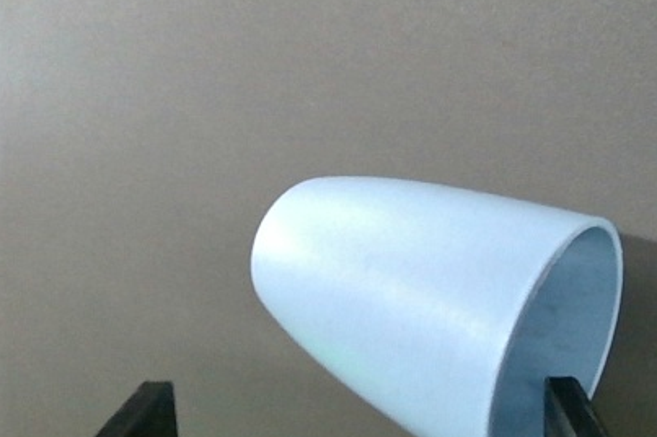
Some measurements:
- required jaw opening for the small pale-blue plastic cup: 62 millimetres
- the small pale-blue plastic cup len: 109 millimetres
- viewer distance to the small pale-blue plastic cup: 145 millimetres
